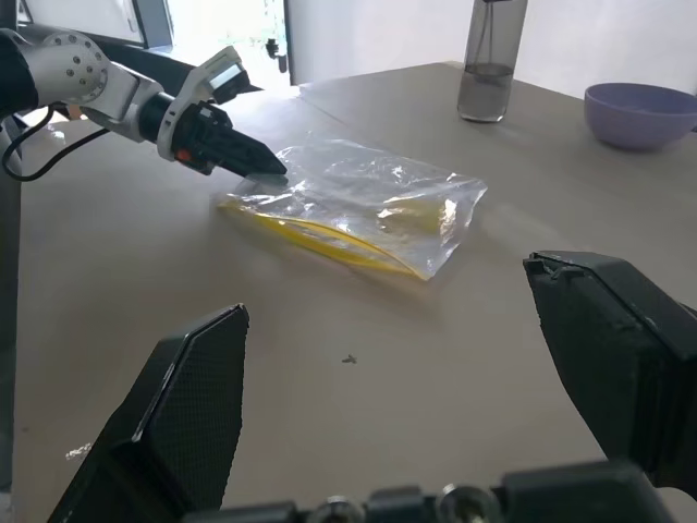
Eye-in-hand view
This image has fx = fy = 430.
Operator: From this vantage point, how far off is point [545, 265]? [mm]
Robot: 89
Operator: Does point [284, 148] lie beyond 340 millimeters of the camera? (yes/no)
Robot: Yes
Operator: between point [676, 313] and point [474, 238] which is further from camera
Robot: point [474, 238]
